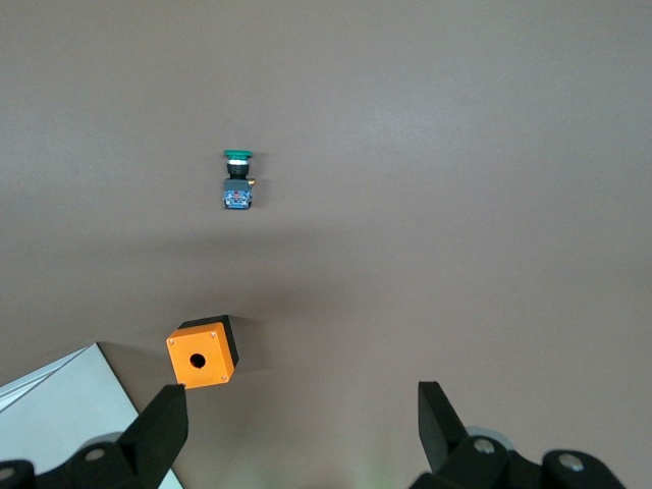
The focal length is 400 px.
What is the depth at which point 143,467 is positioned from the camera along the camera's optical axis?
0.116 m

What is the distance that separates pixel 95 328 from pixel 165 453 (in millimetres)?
560

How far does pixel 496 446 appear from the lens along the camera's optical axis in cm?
10.3

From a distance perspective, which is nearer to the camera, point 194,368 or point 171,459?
point 171,459

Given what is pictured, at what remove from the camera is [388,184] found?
551mm

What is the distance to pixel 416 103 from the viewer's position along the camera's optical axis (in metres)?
0.529

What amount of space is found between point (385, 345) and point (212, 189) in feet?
1.128

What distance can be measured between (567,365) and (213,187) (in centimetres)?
59.5

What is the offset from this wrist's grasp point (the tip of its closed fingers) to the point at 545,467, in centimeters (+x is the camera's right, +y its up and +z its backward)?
(6.5, 0.4, 6.6)

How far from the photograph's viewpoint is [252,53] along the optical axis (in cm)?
51.9

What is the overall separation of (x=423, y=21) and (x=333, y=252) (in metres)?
0.328

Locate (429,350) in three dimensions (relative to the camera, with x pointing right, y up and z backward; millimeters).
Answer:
(154, -160, -600)

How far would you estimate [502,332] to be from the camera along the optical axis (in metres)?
0.592

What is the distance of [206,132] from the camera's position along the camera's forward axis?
1.777 ft

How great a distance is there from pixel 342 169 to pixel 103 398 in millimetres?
478

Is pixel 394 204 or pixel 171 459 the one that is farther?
pixel 394 204

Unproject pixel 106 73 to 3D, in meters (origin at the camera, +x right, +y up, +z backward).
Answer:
(-0.300, 0.233, -0.527)

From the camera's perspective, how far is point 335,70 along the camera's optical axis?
52.2cm

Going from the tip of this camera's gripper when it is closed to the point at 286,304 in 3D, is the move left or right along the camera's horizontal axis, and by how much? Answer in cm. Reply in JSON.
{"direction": "left", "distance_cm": 5.1}

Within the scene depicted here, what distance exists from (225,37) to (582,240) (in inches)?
22.42

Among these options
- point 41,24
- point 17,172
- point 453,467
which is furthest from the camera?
point 17,172

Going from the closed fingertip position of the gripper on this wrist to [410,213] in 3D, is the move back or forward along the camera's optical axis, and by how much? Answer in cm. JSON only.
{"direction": "forward", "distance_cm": 39.5}

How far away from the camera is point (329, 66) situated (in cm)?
52.1

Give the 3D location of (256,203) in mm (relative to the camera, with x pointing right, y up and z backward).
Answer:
(-102, 61, -560)

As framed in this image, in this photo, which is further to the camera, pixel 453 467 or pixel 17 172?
pixel 17 172

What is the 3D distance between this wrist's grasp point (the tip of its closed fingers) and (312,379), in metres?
0.473

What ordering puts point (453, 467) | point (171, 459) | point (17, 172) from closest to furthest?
point (453, 467), point (171, 459), point (17, 172)
